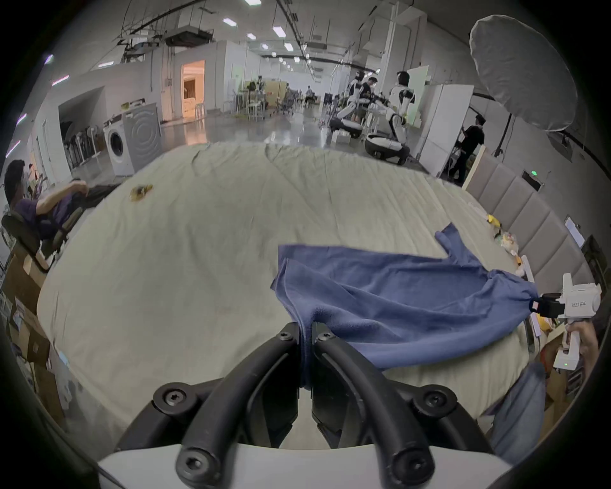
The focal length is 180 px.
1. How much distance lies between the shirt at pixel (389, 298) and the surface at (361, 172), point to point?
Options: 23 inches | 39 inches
23 inches
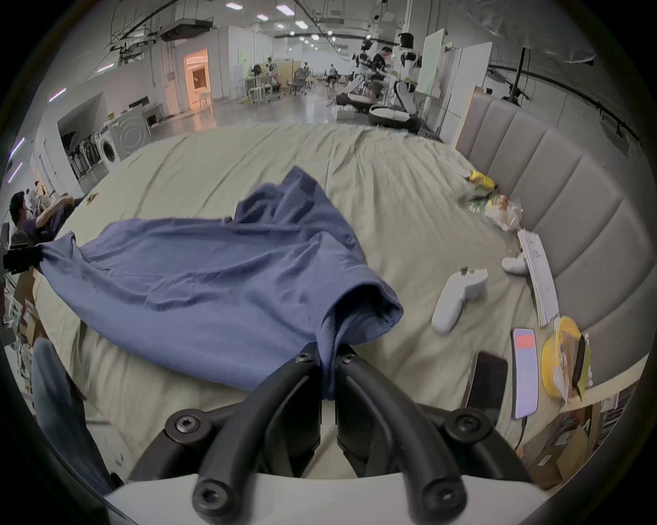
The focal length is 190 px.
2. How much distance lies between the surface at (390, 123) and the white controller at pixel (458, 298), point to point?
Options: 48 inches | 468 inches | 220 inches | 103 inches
103 inches
